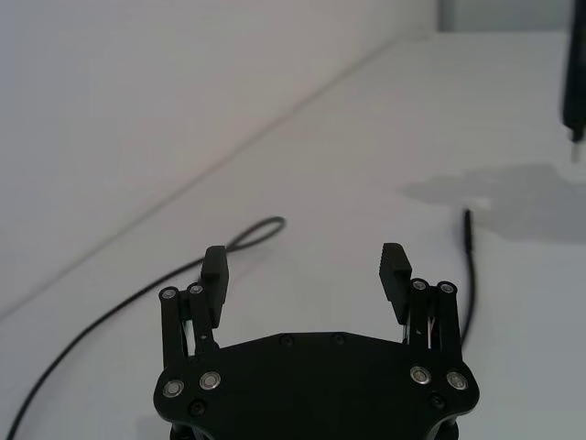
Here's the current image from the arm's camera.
### Checking: how far is point (48, 184) from my camera right now?
A. 194mm
B. 374mm
C. 100mm
B

### From where the camera stands, is point (500, 329) or point (364, 152) closer?
A. point (500, 329)
B. point (364, 152)
A

### Please report the distance between the lens and point (157, 121).
A. 441mm
B. 781mm
A

### how far apart point (48, 184) and point (530, 117)
A. 543mm
B. 789mm
C. 258mm
D. 374mm
A

### Work out how far point (400, 352) is from the camera's viewpoint.
A. 63mm
B. 111mm
B

### farther from camera: point (530, 117) or point (122, 346)?
A. point (530, 117)
B. point (122, 346)
A

